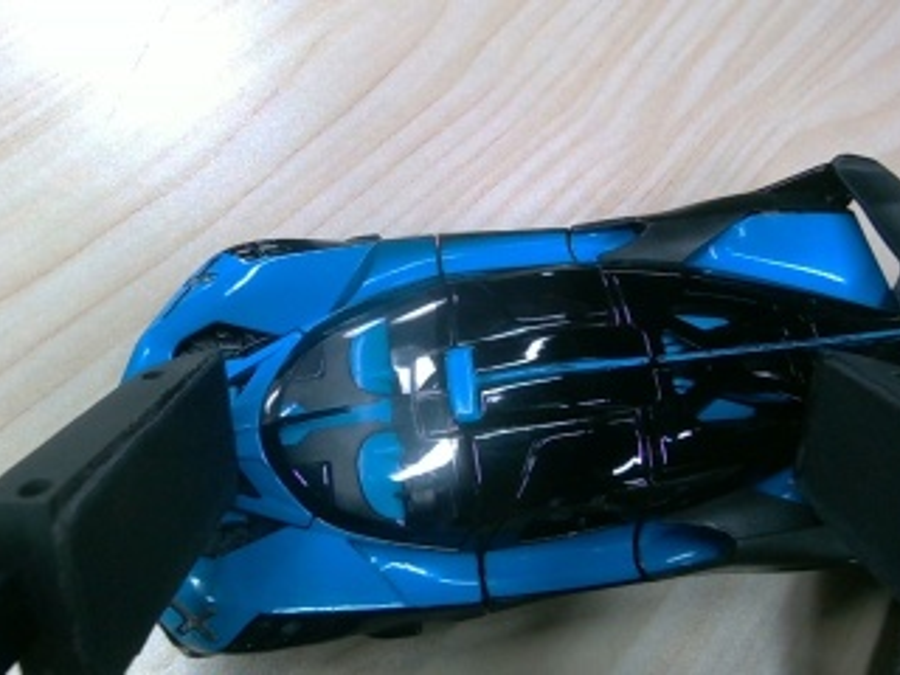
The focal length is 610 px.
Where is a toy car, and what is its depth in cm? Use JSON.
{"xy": [516, 395], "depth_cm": 9.4}
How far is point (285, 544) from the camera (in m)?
0.093
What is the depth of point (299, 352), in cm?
10.3
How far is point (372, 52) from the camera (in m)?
0.161
